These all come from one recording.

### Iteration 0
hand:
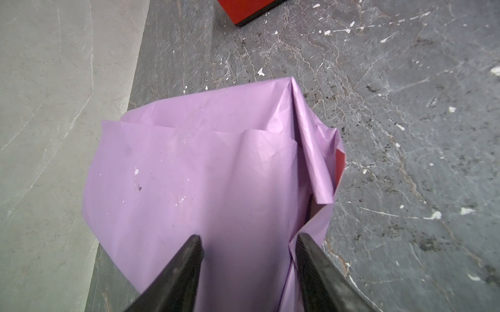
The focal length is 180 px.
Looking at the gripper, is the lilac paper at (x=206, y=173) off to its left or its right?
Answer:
left

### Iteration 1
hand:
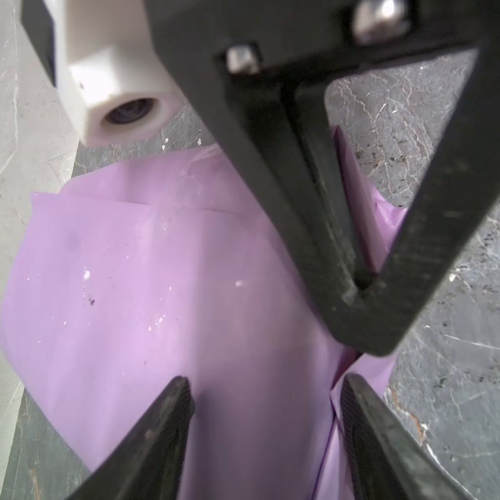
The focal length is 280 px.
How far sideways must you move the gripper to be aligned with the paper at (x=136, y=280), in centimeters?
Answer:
5.6 to the left

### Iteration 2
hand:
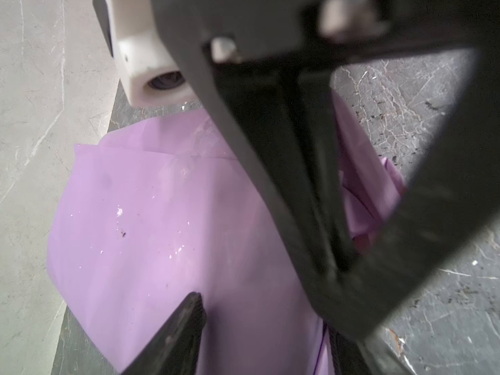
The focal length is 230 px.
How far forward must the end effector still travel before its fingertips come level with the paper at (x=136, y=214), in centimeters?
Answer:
5.0
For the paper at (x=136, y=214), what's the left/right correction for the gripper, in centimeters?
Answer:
7.4 to the left
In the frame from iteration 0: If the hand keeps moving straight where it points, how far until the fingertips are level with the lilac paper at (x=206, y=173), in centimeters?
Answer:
2.5
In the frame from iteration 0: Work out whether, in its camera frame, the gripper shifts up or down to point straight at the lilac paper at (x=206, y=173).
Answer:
up
